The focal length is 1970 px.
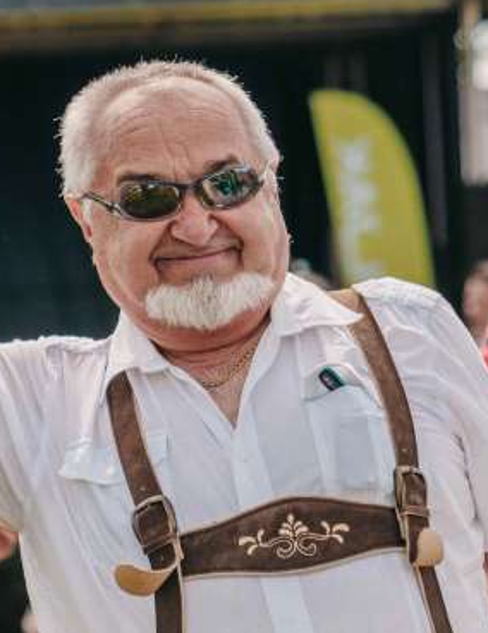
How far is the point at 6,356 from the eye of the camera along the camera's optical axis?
9.15ft

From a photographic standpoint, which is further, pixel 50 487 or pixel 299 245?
pixel 299 245

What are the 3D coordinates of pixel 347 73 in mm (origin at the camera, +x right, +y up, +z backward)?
(620, 1451, -11767)

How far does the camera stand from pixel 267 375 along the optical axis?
2.72m

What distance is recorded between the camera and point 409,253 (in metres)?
10.9

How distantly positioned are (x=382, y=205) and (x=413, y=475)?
27.6ft

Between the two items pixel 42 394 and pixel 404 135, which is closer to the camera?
pixel 42 394

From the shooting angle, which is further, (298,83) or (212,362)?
(298,83)

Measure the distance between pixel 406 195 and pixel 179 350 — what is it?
328 inches

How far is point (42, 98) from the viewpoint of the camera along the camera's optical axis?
12.5 meters

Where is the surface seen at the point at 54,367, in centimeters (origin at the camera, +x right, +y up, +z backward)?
(-27, -7, -282)

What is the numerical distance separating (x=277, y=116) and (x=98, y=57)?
45.9 inches

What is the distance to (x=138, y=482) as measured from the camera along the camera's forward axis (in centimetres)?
261

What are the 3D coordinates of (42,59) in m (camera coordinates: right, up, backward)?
(-1.25, 1.59, -12.10)

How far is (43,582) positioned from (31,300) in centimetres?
992

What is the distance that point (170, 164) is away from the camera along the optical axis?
2.78 m

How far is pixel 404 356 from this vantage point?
273 centimetres

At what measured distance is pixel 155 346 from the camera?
2.79 metres

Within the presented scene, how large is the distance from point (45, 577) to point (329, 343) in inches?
20.0

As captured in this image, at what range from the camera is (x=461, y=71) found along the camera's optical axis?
467 inches

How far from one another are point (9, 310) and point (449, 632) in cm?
1010
